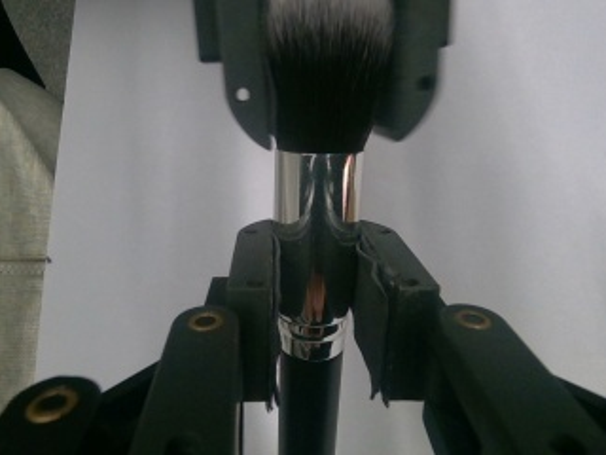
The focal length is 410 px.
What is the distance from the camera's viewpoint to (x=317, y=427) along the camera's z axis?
0.350ft

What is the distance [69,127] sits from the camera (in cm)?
20.9

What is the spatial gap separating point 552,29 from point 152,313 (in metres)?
0.26

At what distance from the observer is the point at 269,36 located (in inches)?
2.74

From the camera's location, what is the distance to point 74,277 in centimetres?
18.6

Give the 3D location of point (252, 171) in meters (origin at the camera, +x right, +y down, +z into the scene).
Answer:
(-0.025, -0.028, 0.204)

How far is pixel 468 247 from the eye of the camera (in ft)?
0.64

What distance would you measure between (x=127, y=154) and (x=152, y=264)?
0.197ft

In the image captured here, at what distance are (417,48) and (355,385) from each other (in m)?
0.14

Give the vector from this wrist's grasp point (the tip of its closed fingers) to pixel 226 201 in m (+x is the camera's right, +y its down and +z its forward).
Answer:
(-0.039, -0.019, 0.086)

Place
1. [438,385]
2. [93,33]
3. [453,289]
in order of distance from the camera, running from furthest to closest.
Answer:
[93,33] > [453,289] > [438,385]

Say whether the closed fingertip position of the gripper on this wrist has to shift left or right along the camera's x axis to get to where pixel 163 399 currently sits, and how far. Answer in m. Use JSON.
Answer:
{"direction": "left", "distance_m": 0.020}

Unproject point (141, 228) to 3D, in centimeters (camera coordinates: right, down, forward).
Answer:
(-7.8, 0.0, 19.4)

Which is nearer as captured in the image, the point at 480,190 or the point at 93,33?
the point at 480,190

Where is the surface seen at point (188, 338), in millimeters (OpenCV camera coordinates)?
(-18, 18, 64)

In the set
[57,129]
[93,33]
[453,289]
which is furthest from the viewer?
[57,129]

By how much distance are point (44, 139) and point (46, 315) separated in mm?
138

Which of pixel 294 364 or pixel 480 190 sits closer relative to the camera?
pixel 294 364

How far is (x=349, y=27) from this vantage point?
0.07 m

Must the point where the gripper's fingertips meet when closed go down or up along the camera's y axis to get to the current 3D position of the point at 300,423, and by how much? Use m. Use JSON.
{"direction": "down", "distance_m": 0.044}

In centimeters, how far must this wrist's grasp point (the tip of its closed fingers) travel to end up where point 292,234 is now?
2.5

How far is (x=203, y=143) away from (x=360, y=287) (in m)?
0.14

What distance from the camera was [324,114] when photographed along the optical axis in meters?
0.08

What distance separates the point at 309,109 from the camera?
3.01 inches

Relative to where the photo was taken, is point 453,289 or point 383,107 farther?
point 453,289

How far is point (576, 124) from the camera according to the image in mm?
216

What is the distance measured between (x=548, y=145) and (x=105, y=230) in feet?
0.73
